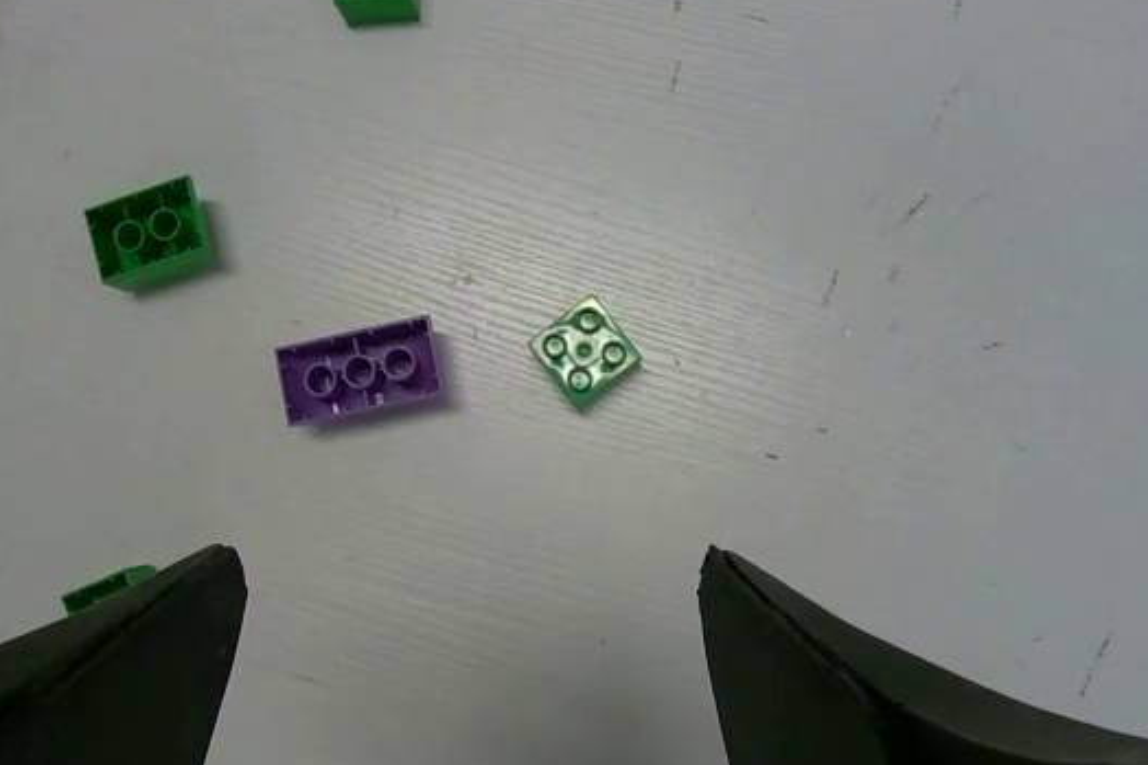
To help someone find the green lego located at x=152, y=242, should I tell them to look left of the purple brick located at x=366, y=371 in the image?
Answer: Yes.
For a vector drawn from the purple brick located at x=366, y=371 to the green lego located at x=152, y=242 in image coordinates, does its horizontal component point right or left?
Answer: Left.
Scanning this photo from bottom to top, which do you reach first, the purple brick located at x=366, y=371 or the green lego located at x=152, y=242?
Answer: The purple brick.
